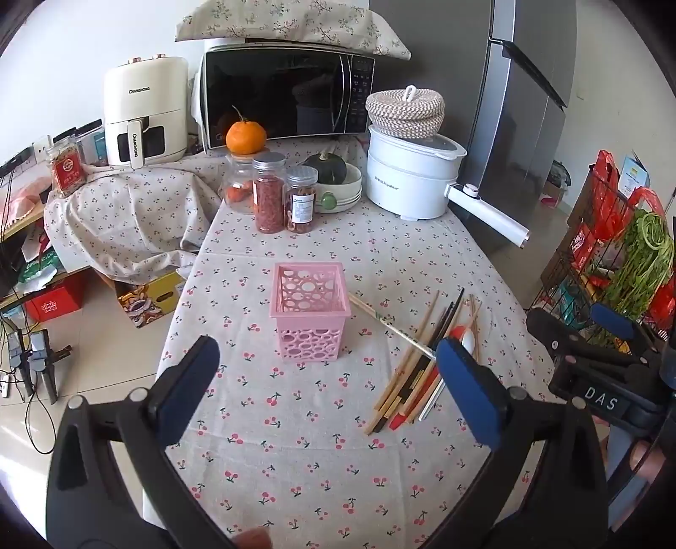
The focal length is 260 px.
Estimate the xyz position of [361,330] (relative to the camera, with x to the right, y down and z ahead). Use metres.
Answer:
(0.048, 0.088, 0.344)

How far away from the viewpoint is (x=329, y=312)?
241 mm

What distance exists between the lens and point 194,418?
0.740ft

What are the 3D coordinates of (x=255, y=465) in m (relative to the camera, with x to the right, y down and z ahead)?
(-0.072, 0.202, 0.198)

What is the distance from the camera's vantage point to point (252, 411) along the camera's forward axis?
24.6cm

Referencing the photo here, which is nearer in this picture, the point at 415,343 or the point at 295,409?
the point at 295,409

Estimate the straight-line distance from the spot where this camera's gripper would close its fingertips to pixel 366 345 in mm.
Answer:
215

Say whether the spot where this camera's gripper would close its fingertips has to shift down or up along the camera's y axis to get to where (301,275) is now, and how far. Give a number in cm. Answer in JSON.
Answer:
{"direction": "up", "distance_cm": 2.3}

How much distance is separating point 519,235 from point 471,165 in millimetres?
292

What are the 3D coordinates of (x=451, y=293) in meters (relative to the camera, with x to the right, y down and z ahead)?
(0.213, 0.048, 0.409)

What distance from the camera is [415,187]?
1.645ft

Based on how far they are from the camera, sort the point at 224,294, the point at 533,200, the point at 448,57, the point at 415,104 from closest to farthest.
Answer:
the point at 224,294 → the point at 415,104 → the point at 448,57 → the point at 533,200

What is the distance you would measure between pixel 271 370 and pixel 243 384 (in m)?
0.038

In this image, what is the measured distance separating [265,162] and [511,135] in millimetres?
672

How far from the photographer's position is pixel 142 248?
0.553 m

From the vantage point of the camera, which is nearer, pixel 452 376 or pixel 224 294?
pixel 452 376

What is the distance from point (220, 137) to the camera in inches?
20.19

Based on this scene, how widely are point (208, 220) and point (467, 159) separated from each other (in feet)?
2.370

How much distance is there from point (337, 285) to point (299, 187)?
0.226m

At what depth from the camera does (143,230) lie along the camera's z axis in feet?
1.737

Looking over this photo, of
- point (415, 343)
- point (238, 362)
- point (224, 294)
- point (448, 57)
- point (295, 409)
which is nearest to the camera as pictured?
point (295, 409)

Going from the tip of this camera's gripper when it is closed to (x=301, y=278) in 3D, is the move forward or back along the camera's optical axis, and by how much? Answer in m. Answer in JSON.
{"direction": "forward", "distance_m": 0.169}

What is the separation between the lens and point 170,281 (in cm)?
63.0

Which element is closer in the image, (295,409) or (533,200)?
(295,409)

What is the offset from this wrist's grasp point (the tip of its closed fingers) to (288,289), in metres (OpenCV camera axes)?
(-0.045, -0.007, 0.178)

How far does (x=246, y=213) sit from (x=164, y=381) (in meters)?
0.497

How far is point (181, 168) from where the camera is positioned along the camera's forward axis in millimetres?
532
